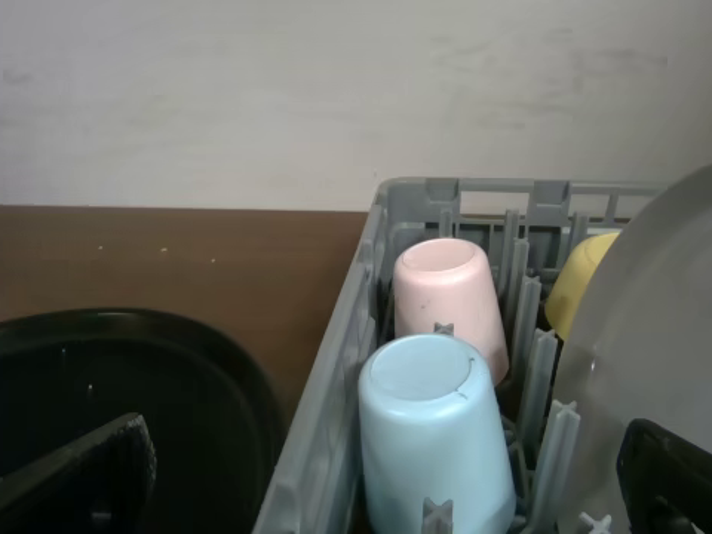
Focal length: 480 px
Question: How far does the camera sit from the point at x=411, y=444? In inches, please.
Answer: Somewhere near 7.5 inches.

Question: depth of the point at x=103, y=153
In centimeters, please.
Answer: Looks like 65.1 centimeters.

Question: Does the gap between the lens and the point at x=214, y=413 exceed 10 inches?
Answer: Yes

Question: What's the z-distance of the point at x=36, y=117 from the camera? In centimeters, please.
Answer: 64.0 centimeters or so.

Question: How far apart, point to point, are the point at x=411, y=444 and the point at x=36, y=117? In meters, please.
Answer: I'd say 0.681 meters.

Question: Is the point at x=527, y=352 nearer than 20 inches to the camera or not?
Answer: Yes

